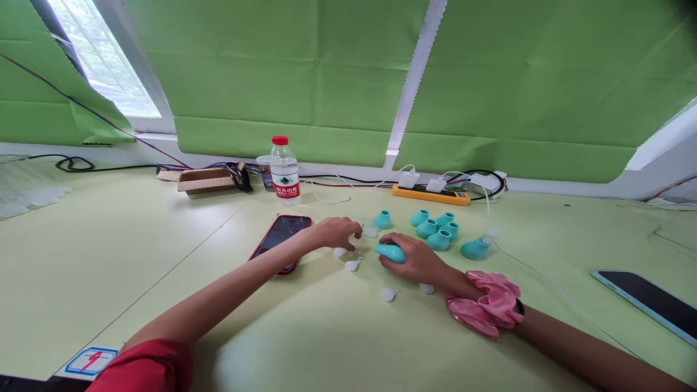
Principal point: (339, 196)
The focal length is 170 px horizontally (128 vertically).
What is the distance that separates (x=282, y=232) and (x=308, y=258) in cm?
9.2

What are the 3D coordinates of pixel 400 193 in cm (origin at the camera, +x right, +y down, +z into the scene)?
(19.0, -1.4, 53.6)

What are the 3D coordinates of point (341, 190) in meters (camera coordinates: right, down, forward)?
(0.009, -0.027, 0.549)

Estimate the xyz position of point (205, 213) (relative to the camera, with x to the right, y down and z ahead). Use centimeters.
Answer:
(-33.1, 5.3, 42.8)

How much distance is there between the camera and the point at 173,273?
27.5 cm

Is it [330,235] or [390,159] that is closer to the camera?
[330,235]

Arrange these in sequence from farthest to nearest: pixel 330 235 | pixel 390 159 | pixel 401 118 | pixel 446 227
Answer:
1. pixel 390 159
2. pixel 401 118
3. pixel 446 227
4. pixel 330 235

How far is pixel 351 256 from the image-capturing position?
12.78 inches

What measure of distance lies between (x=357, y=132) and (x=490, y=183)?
45.8cm

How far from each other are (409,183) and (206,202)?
1.939 feet

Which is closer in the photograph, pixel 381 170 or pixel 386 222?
pixel 386 222

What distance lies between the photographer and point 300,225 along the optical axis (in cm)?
38.5

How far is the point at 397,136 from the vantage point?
528 millimetres

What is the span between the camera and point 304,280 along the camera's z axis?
10.80 inches

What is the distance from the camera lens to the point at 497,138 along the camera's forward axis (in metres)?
0.484

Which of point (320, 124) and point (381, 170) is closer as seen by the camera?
point (320, 124)

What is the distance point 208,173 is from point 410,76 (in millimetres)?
689

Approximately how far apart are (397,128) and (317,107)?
247mm

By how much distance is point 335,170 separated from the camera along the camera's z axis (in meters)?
0.595

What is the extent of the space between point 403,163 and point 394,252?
0.418m

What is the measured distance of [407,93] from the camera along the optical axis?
1.520 ft

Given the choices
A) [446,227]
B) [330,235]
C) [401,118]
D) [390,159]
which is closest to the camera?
[330,235]

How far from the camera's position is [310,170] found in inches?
23.14
